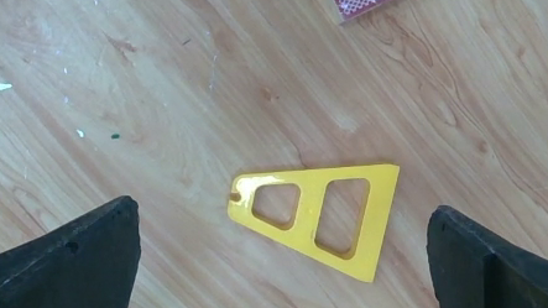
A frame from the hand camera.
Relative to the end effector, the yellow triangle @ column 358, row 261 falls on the right.
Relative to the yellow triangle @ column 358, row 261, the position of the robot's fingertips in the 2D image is higher.
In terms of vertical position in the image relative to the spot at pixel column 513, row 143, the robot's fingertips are further down.
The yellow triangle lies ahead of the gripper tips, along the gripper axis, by 11.7 cm.
